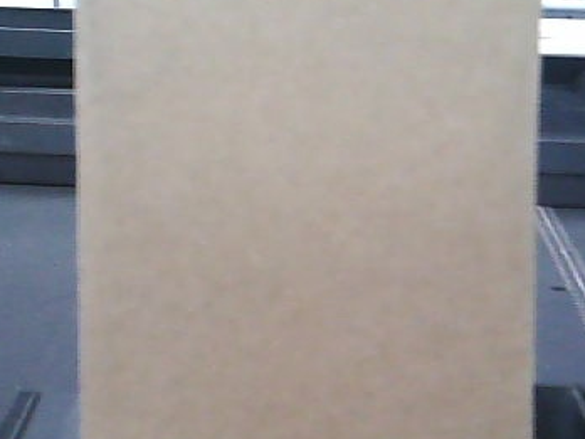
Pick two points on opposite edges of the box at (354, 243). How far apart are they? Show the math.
True size ≈ 5.0 cm
Opposite edges: (78, 243), (535, 243)
Apparent size = 535 - 78 = 457 px
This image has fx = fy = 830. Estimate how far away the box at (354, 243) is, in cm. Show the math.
Depth = focal length * true size / apparent size = 830 * 5.0 / 457 = 9.1 cm
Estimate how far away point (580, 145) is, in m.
0.988
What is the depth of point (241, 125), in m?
0.090
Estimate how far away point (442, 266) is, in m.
0.090
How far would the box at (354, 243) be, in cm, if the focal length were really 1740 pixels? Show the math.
Depth = focal length * true size / apparent size = 1740 * 5.0 / 457 = 19.0 cm
